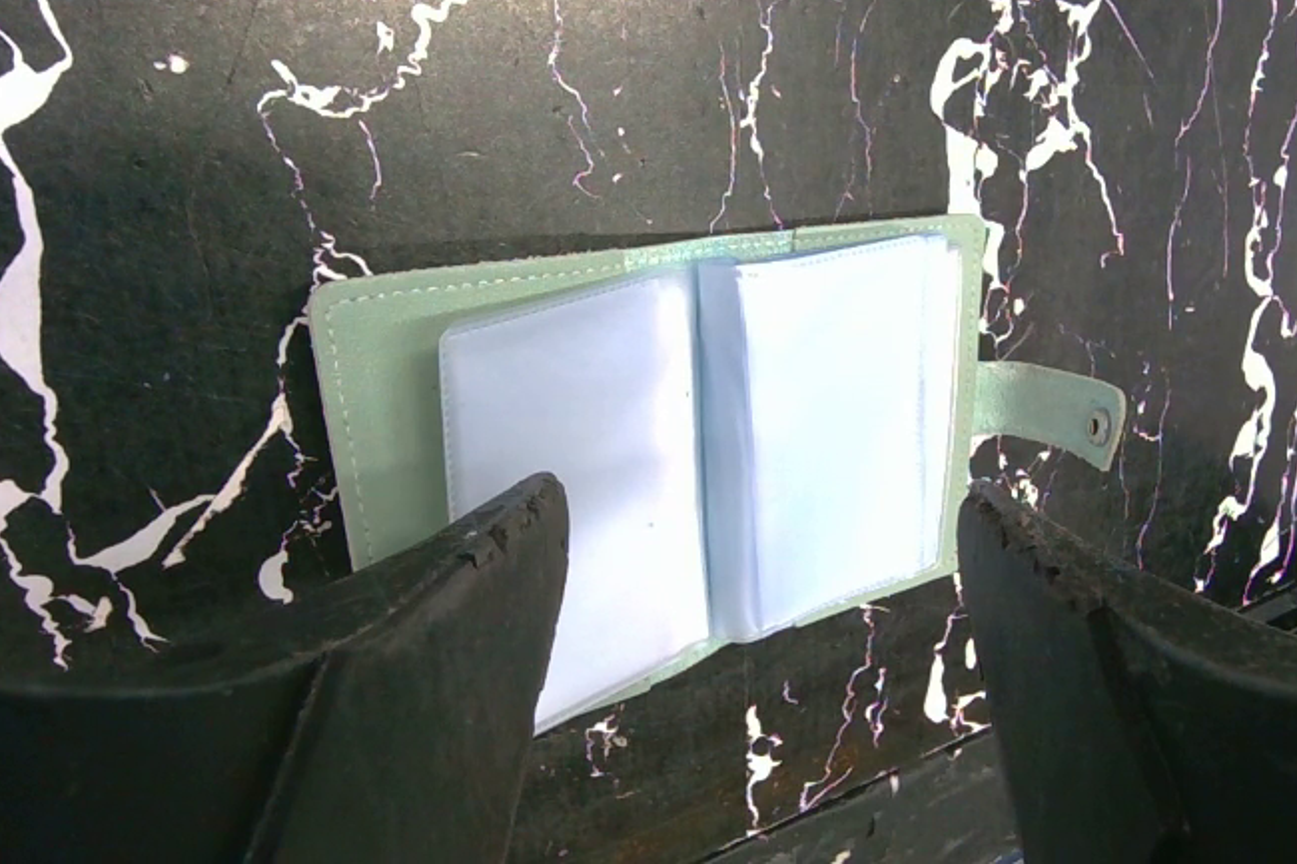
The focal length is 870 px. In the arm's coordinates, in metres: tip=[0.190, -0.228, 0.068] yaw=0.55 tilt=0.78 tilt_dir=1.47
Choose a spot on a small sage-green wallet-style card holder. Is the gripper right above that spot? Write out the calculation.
Small sage-green wallet-style card holder: at (737, 380)
Going straight down, the gripper lands at: (657, 428)
Offset right in the image ≈ 0.020 m
Offset up in the image ≈ 0.008 m
Image right, in the arm's axes = (cos(yaw), sin(yaw)) = (cos(0.55), sin(0.55)) = (0.853, 0.523)
Image up, in the arm's axes = (-sin(yaw), cos(yaw)) = (-0.523, 0.853)
Move = offset right × image right + offset up × image up = 0.020 × (0.853, 0.523) + 0.008 × (-0.523, 0.853) = (0.013, 0.017) m
New position = tip + move = (0.190, -0.228) + (0.013, 0.017) = (0.203, -0.211) m
Length of the move = √(0.013² + 0.017²) = 0.021 m
Lined up (within 0.02 m)? 0.021 ≥ 0.02, so no
